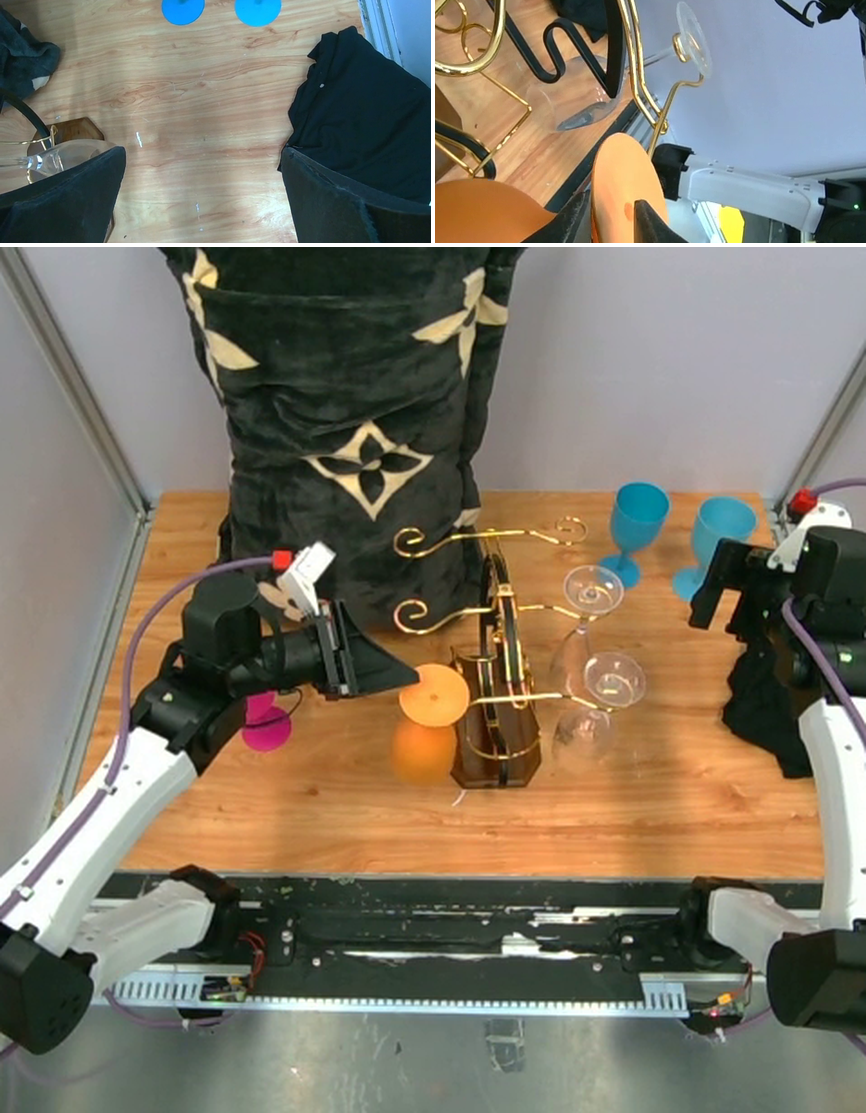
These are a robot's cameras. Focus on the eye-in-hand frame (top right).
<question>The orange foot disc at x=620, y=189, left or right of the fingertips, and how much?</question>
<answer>Right: 0.4 centimeters.</answer>
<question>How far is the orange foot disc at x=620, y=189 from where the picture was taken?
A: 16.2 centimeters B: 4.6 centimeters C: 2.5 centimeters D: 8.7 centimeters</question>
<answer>A</answer>
